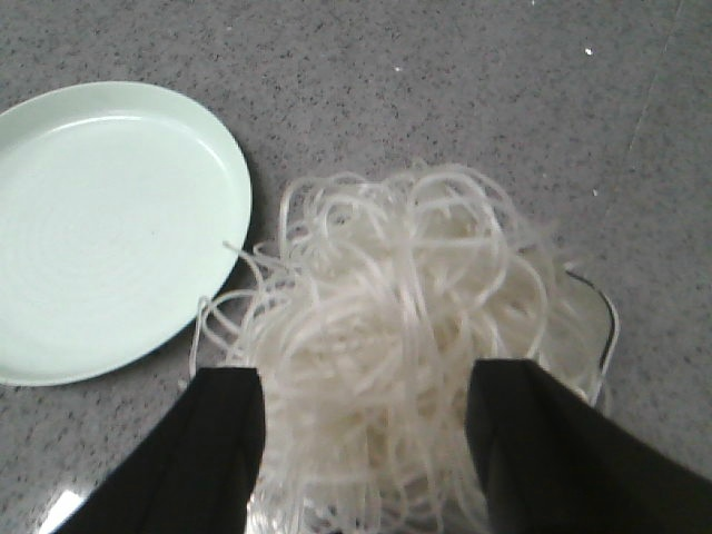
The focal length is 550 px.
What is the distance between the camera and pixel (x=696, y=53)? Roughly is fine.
About 0.38m.
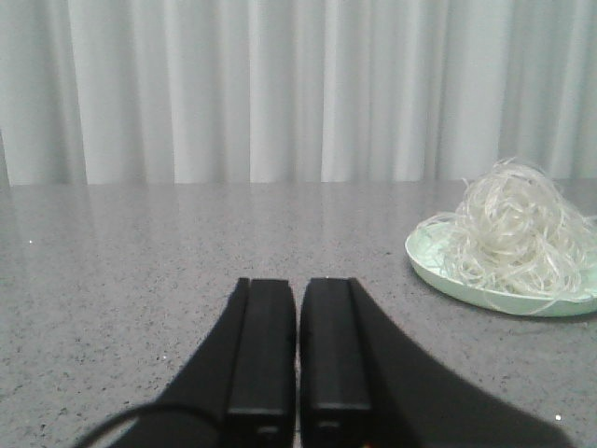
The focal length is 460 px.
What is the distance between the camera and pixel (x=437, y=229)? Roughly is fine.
About 0.49m.
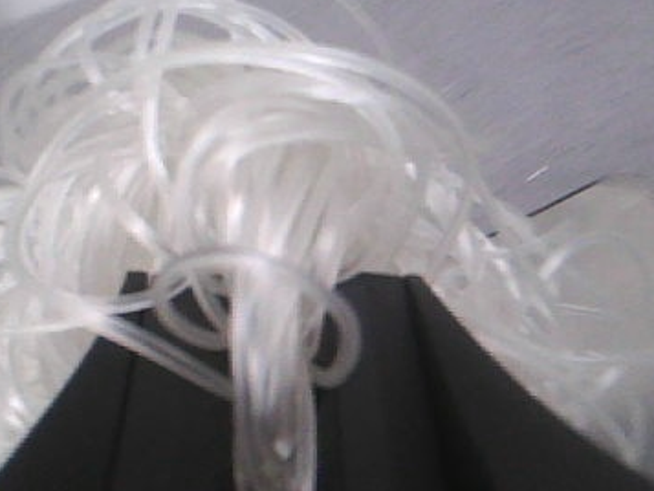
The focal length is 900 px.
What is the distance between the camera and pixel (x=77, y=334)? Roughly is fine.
About 0.24m.
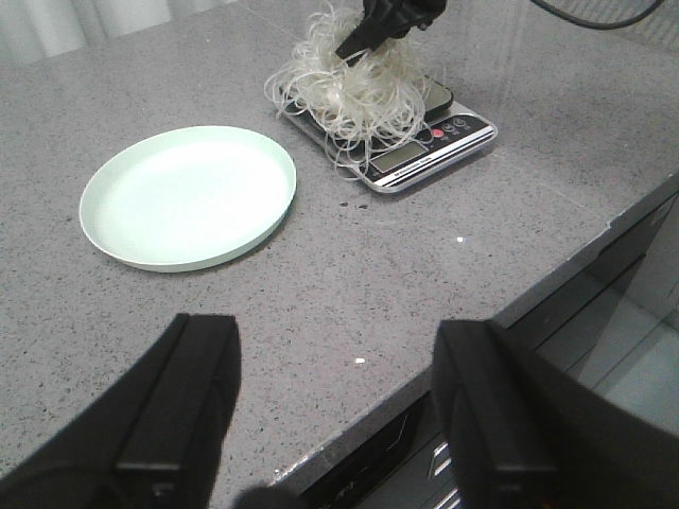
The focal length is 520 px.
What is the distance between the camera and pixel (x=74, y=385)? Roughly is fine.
About 0.34m.
